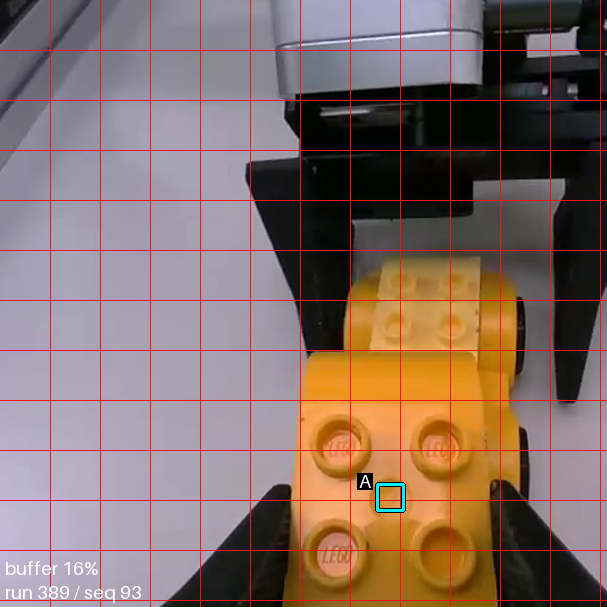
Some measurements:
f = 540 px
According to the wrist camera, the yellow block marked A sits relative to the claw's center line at 1.0 centimeters up.
